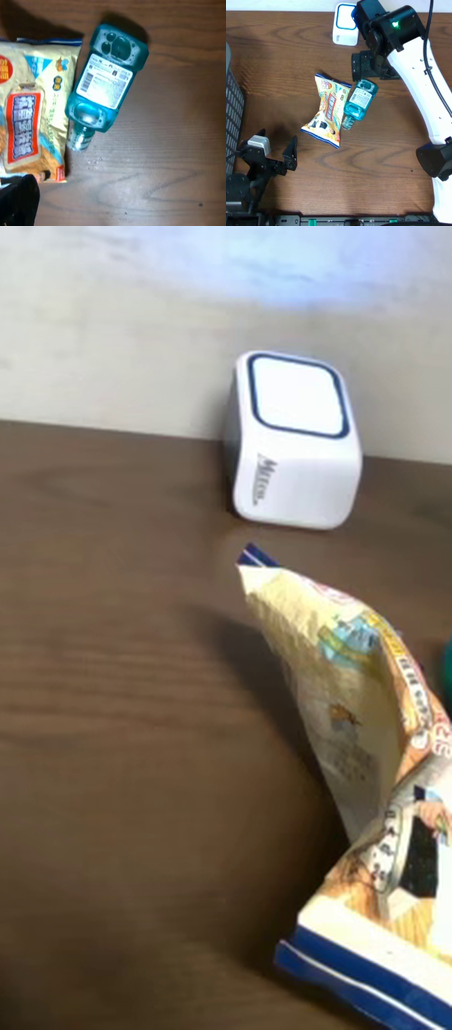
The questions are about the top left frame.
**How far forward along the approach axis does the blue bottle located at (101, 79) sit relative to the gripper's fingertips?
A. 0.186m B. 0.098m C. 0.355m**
A.

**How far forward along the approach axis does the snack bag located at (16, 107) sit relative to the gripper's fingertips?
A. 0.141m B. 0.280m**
A.

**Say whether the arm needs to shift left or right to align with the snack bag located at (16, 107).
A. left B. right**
A.

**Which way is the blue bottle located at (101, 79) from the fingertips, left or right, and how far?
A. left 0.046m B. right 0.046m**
A.

